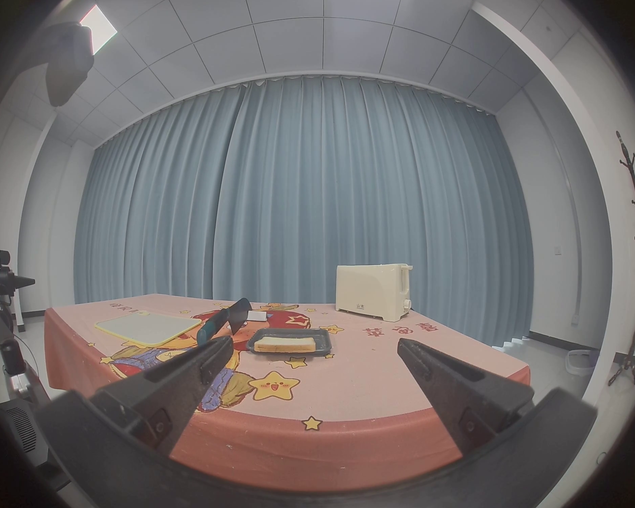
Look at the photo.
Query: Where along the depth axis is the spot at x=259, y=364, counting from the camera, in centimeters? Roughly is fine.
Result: Roughly 24 centimeters.
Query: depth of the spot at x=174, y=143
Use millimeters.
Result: 1281 millimeters, roughly.
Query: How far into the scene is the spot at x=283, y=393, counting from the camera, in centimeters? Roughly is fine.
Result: The spot at x=283, y=393 sits about 18 centimeters away.
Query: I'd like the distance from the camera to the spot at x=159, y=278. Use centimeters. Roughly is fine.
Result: That's 121 centimeters.
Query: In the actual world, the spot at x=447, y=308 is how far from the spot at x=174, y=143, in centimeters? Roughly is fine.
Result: 294 centimeters
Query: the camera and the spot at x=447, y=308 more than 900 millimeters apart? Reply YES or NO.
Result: YES
